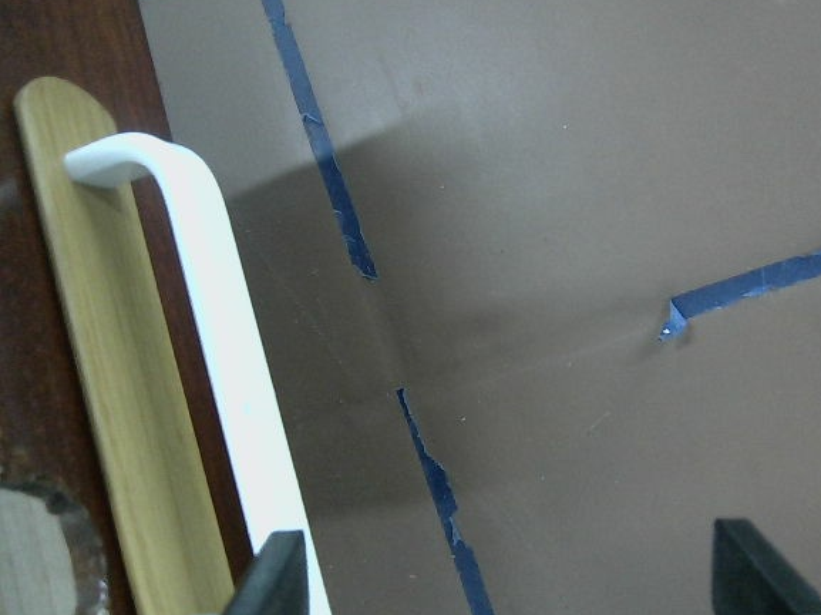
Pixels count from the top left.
In the gripper's own coordinates, how far up or down is the white handle from its approach axis? No need to be exact.
Up: 9 centimetres

left or right of the jaws: the white handle
Left

